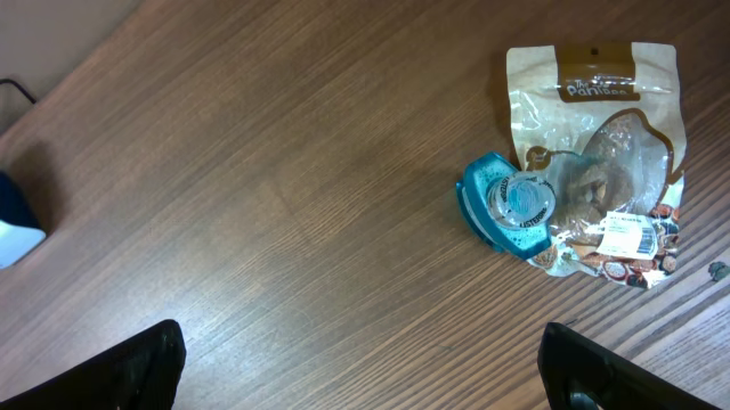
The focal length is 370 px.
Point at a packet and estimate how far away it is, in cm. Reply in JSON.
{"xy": [599, 137], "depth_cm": 32.9}
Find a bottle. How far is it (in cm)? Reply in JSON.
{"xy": [505, 195], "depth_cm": 20.4}
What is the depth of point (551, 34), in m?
0.370
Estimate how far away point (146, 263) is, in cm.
43.9
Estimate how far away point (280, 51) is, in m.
0.425
